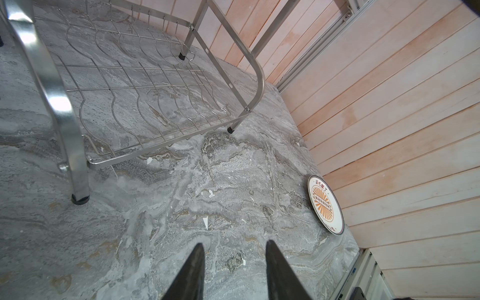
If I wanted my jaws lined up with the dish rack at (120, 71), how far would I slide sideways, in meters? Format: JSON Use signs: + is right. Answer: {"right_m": -0.213}
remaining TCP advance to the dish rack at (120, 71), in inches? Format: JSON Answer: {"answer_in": 11.0}
